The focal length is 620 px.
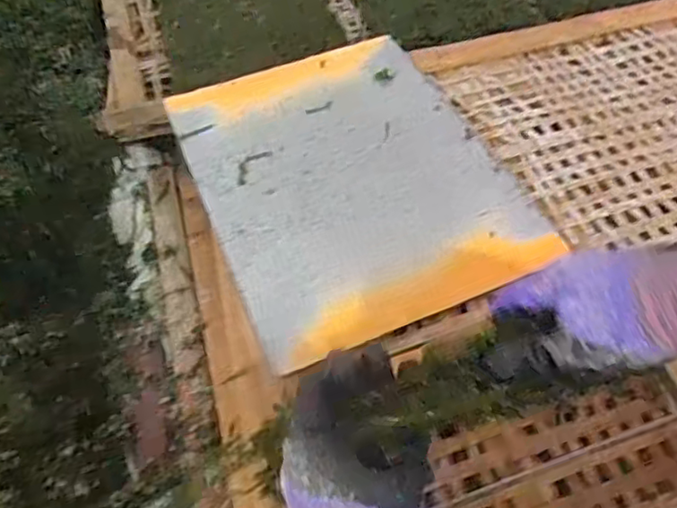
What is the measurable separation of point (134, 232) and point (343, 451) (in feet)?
1.778

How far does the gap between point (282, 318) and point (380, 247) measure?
11.3 centimetres

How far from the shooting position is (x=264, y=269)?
555mm

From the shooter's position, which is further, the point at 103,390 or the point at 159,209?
the point at 159,209

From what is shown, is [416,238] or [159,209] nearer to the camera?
[416,238]

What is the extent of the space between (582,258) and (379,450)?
0.155 metres

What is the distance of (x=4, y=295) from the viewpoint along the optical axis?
0.645 m

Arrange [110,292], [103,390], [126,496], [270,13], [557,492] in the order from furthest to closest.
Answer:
[270,13] → [110,292] → [103,390] → [126,496] → [557,492]

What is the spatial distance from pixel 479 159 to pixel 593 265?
323 mm

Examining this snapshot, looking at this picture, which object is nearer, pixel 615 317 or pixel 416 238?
pixel 615 317

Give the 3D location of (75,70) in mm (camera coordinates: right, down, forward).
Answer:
(-434, -304, 1053)

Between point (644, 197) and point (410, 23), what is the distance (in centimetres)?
48.9

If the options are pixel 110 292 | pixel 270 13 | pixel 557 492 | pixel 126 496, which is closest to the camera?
pixel 557 492

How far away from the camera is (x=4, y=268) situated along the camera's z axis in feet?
2.110

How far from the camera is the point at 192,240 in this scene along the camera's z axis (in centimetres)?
74.2

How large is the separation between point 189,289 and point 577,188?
1.389 ft

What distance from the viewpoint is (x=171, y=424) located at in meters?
0.613

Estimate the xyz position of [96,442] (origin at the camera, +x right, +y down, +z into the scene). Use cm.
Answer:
(-22.8, 17.8, 60.0)

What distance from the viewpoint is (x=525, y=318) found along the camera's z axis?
34.9 cm

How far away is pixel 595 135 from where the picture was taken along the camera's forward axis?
0.654 meters

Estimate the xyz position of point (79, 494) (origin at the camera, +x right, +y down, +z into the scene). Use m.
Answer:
(-0.225, 0.210, 0.553)

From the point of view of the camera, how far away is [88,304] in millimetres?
711

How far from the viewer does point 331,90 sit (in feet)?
2.349
